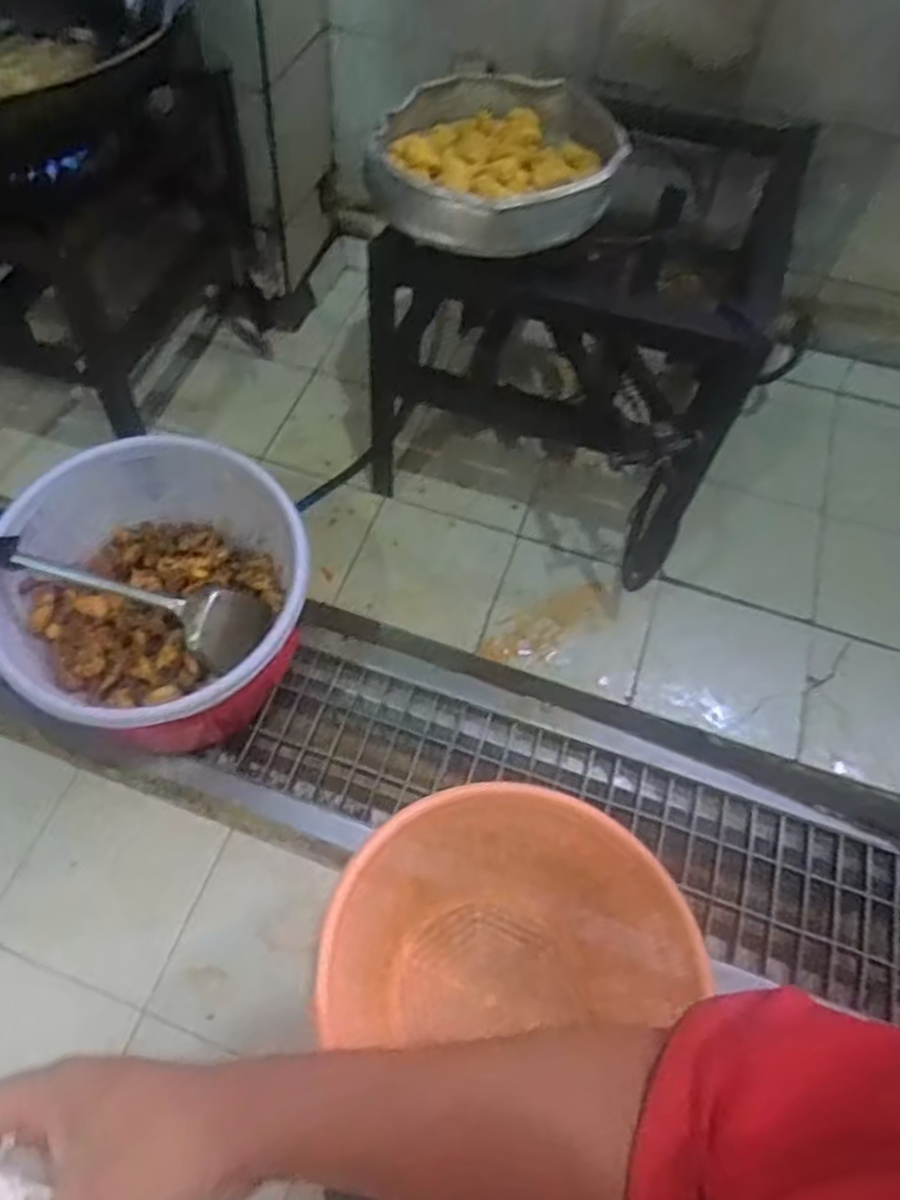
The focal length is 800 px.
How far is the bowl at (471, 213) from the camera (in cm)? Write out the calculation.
Edge pixels: (362, 162), (626, 160)
Physical size ≈ 40.8 cm
Size in the image = √((626 - 362)² + (162 - 160)²) = 264 px
Depth = focal length × physical size / size in the image = 800 × 40.8 / 264 = 123.6 cm
